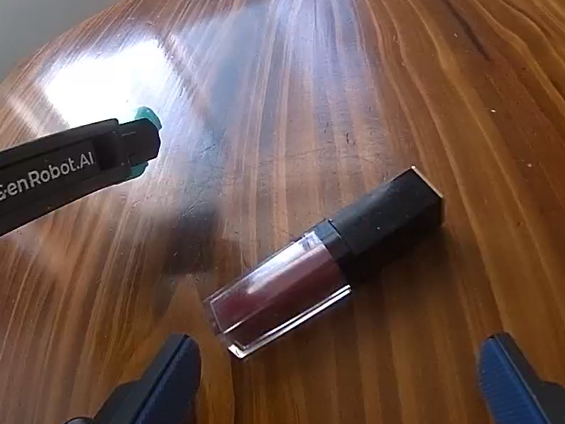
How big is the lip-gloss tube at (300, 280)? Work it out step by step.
Physical size ≈ 8.9 cm
Edges: (219, 336), (434, 190)
Apparent size = √((434 - 219)² + (336 - 190)²) = 260 px
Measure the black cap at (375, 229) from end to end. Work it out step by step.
Physical size ≈ 4.2 cm
Edges: (334, 257), (434, 190)
Apparent size = √((434 - 334)² + (257 - 190)²) = 120 px
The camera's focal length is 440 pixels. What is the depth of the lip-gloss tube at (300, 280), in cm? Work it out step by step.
Depth = focal length × physical size / apparent size = 440 × 8.9 / 260 = 15.1 cm
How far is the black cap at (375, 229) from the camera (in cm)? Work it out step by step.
Depth = focal length × physical size / apparent size = 440 × 4.2 / 120 = 15.4 cm
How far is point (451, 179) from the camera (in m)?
0.177
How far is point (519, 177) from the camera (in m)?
0.168
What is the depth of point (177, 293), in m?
0.176
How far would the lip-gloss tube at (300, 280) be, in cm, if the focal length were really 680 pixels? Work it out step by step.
Depth = focal length × physical size / apparent size = 680 × 8.9 / 260 = 23.3 cm
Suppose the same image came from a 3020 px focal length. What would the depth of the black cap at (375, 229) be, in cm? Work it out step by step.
Depth = focal length × physical size / apparent size = 3020 × 4.2 / 120 = 105.7 cm
